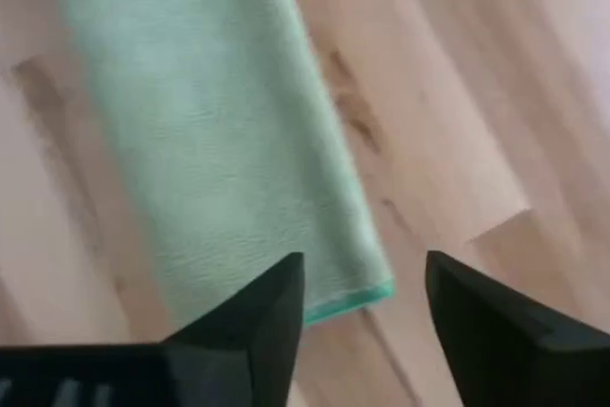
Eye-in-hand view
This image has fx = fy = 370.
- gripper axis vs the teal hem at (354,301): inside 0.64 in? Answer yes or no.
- No.
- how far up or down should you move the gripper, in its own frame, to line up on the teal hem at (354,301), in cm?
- Down 3.9 cm.
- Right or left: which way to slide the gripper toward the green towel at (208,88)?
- Left.
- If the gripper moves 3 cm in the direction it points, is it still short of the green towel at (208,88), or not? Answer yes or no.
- Yes.
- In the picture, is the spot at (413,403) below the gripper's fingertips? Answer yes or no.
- Yes.
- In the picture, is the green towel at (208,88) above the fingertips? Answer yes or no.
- Yes.
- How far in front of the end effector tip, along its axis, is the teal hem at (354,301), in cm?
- About 3.8 cm.
